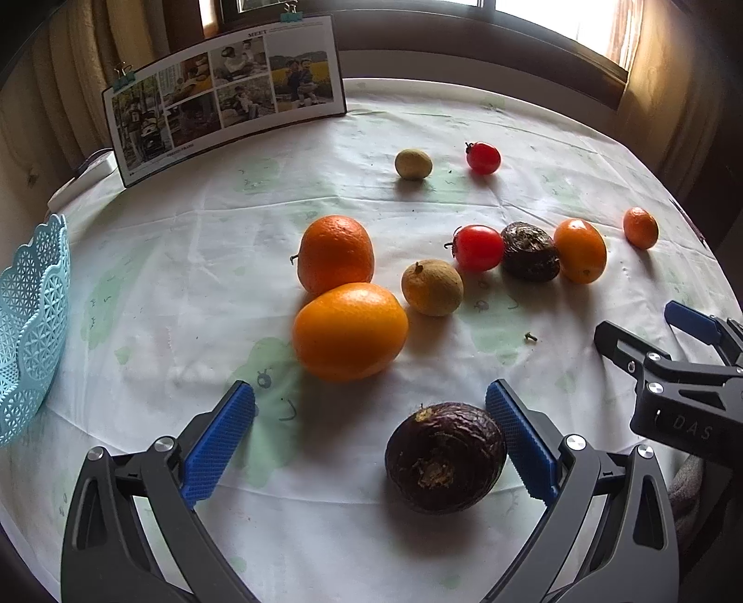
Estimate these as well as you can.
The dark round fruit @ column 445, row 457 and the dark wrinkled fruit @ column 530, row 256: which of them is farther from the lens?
The dark wrinkled fruit
